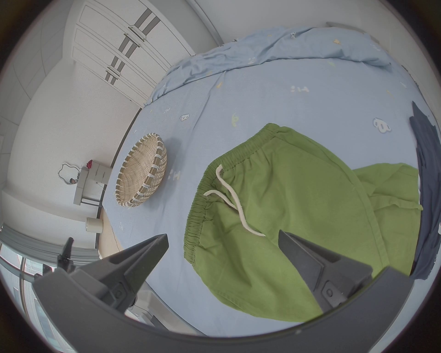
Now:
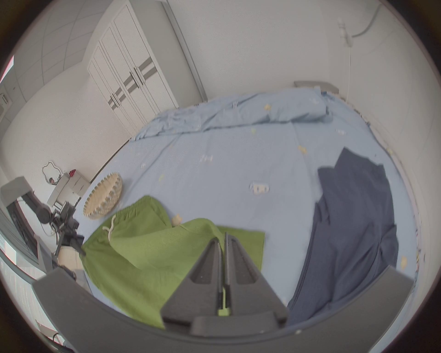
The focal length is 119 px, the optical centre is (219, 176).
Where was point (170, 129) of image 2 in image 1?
[203, 72]
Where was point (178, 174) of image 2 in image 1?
[266, 111]
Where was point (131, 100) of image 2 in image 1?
[132, 65]
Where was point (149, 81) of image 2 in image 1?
[151, 35]
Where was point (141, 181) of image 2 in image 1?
[197, 134]
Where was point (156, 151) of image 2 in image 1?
[197, 97]
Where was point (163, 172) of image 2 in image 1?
[234, 114]
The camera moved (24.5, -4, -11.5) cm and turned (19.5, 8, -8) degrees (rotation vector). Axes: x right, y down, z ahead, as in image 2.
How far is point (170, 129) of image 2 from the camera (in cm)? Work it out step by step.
Match in image 1: (203, 72)
Lens distortion: too large to triangulate
Depth ≈ 75.1 cm
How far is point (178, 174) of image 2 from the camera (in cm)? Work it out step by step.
Match in image 1: (266, 111)
Lens distortion: too large to triangulate
Depth ≈ 42.9 cm
